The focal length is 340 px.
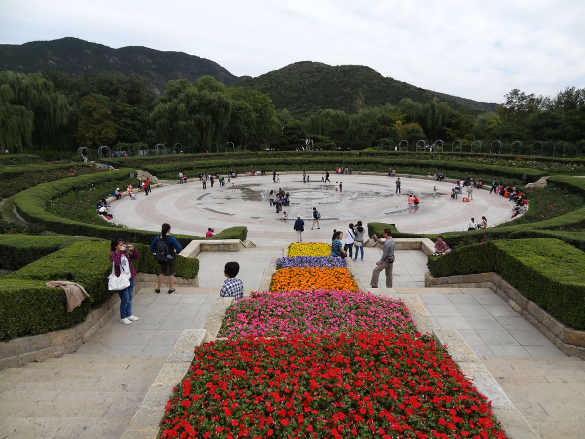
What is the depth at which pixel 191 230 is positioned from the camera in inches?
744

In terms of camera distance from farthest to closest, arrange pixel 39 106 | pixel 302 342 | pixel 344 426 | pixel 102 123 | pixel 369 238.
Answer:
pixel 102 123
pixel 39 106
pixel 369 238
pixel 302 342
pixel 344 426

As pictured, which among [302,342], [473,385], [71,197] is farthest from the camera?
[71,197]

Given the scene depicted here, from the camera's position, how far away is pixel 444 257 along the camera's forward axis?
388 inches

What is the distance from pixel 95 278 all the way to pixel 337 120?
71.3m

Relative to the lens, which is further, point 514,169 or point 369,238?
point 514,169

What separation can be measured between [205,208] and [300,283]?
1710 centimetres

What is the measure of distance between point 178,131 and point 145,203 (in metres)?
24.6

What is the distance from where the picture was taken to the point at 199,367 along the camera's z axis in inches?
174

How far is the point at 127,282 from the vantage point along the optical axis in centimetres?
647

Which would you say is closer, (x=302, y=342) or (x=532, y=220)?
(x=302, y=342)

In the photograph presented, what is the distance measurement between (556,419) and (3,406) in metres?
6.33

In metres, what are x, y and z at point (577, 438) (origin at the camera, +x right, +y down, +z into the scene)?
(2.88, 2.21, 3.46)

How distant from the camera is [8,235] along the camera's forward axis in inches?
426

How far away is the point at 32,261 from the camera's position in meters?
9.77

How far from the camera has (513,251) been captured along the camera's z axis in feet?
24.8

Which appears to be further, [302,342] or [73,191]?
[73,191]

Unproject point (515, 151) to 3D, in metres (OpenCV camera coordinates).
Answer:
(29.86, -9.16, 45.94)

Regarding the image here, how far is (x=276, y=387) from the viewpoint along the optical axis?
3.91 metres

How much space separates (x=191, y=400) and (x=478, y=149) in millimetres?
55460

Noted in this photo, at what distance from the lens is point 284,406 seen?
3602mm

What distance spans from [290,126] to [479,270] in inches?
2284

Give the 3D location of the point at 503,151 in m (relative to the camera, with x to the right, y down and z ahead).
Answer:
(28.07, -9.03, 45.66)
